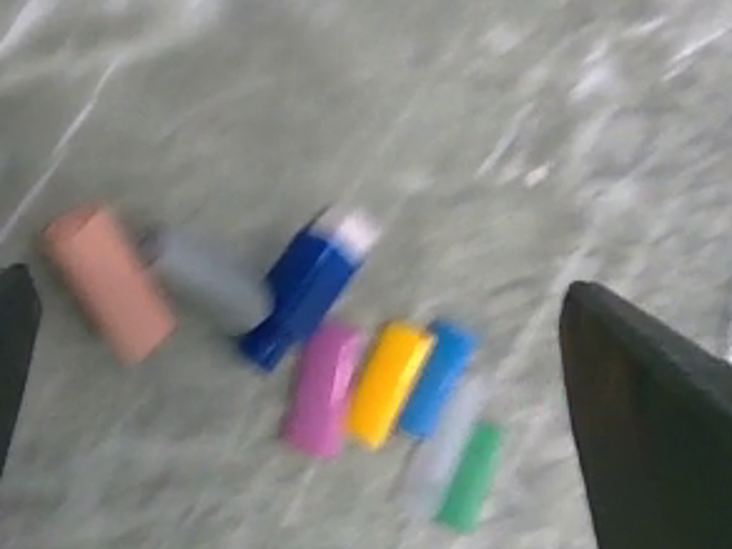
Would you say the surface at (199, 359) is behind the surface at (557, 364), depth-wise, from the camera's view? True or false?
False.
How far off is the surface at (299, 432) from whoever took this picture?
235 mm.
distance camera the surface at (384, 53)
229 mm.
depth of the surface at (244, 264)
217 mm.
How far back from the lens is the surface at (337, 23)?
217 mm.
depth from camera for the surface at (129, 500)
214 mm.
